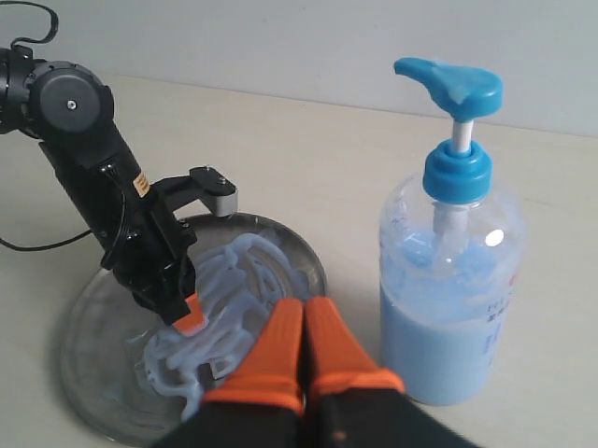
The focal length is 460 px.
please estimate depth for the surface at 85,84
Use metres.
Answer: 0.312 metres.
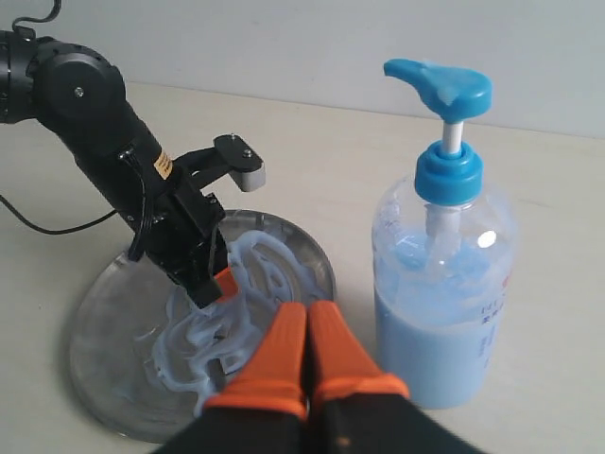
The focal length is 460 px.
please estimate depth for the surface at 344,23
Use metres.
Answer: 0.609 metres.
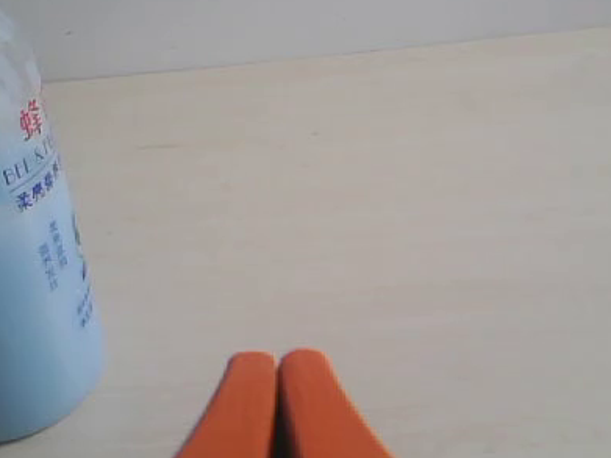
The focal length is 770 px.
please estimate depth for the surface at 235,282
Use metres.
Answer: 0.430 metres.
